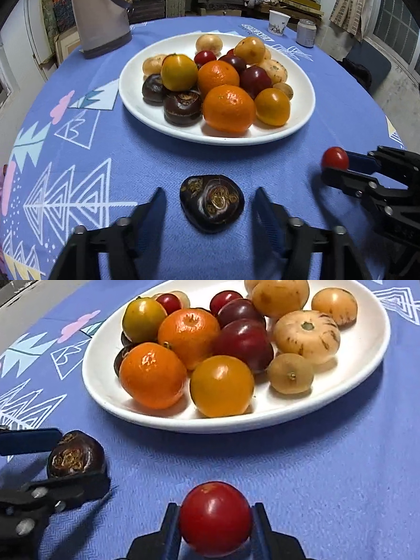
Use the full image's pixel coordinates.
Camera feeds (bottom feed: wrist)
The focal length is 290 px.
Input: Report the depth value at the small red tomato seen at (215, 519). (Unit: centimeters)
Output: approximately 10.2 centimeters
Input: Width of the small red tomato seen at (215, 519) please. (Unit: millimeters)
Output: approximately 27 millimeters
